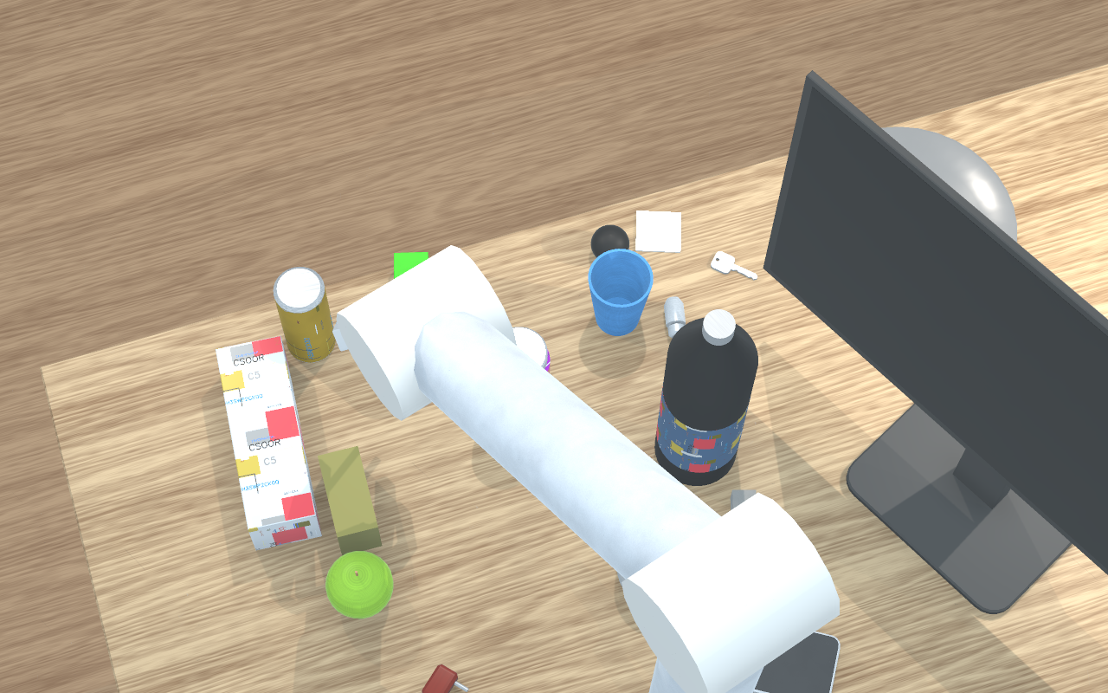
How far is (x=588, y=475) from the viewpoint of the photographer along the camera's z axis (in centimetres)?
153.4

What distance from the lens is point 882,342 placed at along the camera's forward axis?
2049mm

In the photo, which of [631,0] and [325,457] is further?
[631,0]

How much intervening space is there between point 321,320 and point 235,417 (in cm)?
13.4

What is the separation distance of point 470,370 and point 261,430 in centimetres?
52.4

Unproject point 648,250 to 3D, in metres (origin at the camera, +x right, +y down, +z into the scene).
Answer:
(0.106, -0.107, 2.273)

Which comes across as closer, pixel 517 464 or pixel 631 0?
pixel 517 464

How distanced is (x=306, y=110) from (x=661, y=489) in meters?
1.725

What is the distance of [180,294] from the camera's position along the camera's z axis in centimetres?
297.3

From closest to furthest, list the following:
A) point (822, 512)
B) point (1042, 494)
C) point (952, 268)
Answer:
point (952, 268), point (1042, 494), point (822, 512)

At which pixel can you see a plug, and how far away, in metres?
(674, 314), 2.219 metres

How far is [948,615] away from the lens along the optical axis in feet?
6.900

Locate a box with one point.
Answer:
[267, 443]

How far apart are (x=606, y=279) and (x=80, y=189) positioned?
1.142 m

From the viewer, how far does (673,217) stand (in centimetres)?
229.0

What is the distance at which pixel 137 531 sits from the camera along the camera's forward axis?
2.134 metres

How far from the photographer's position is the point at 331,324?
2.176 metres

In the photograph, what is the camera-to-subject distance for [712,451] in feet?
6.798

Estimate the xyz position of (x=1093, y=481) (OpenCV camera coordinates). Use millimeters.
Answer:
(503, 125, 1902)
